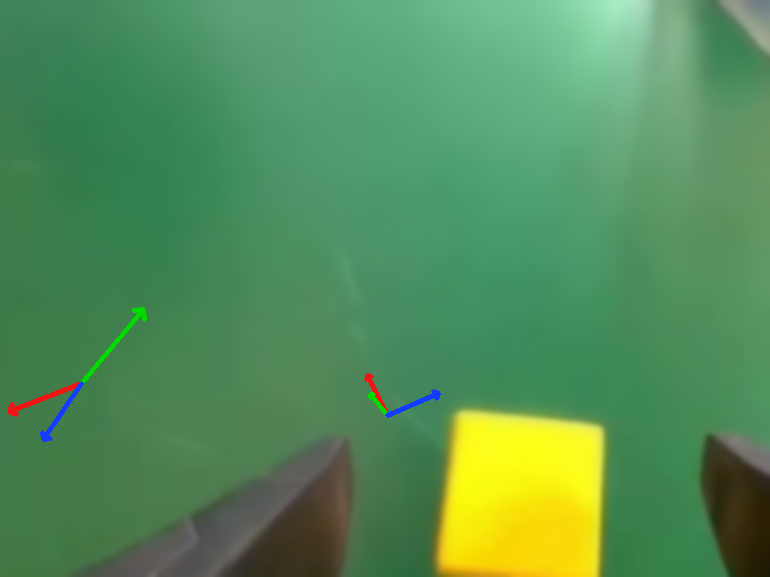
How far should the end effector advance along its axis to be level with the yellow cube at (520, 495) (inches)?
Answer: 0.5 inches
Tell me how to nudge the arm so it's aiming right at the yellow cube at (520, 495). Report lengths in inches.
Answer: Left by 0.1 inches; down by 0.6 inches
